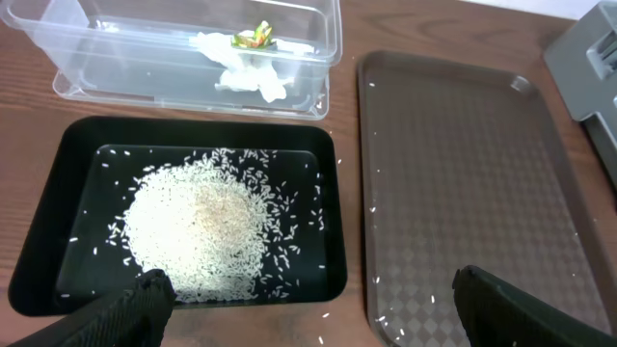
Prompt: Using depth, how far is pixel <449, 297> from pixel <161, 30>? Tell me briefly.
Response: As the crow flies, pixel <449, 297> to pixel <161, 30> is 49.4 centimetres.

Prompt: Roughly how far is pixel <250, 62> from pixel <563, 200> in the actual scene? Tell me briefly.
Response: The real-world distance between pixel <250, 62> and pixel <563, 200> is approximately 43.9 centimetres.

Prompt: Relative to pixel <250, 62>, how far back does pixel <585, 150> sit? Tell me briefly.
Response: Relative to the camera, pixel <585, 150> is deeper than pixel <250, 62> by 14.3 centimetres.

